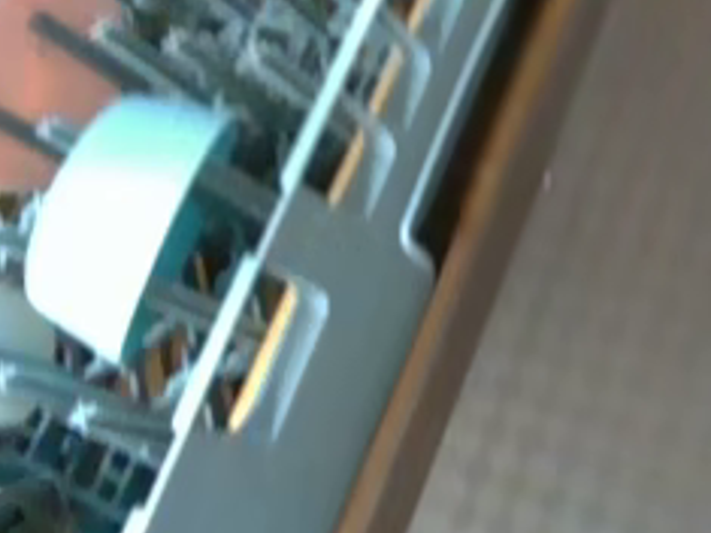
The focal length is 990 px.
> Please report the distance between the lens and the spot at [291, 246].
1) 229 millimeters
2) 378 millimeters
2)
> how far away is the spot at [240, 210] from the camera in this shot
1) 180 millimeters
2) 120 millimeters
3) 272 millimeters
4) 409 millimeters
4)
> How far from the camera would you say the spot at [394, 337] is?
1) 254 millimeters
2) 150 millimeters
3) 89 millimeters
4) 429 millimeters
4)
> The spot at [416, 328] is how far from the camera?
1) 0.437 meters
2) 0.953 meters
1)
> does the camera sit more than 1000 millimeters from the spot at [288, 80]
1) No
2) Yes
1)
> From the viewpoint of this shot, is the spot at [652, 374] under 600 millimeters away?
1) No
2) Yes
2)
